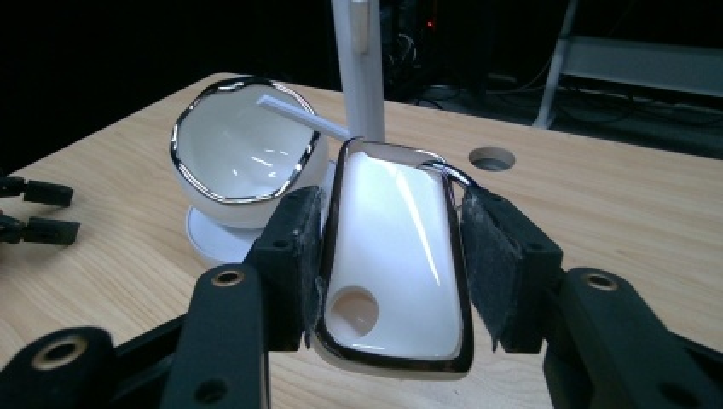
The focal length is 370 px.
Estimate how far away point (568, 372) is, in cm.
6.6
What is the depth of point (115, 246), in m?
0.366
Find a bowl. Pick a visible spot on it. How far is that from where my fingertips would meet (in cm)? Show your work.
Where the fingertips would meet: pixel (390, 225), depth ≈ 11.2 cm
Bowl: pixel (249, 155), depth ≈ 37.0 cm
Forward = object depth − fingertip depth = 37.0 − 11.2 = 25.8 cm
Right of the fingertips ≈ -12.0 cm
Down from the fingertips ≈ -5.5 cm
Straight-line distance = √(forward² + right² + down²) = √(25.8² + (-12.0)² + (-5.5)²) = 29.0 cm
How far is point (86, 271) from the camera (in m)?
0.342
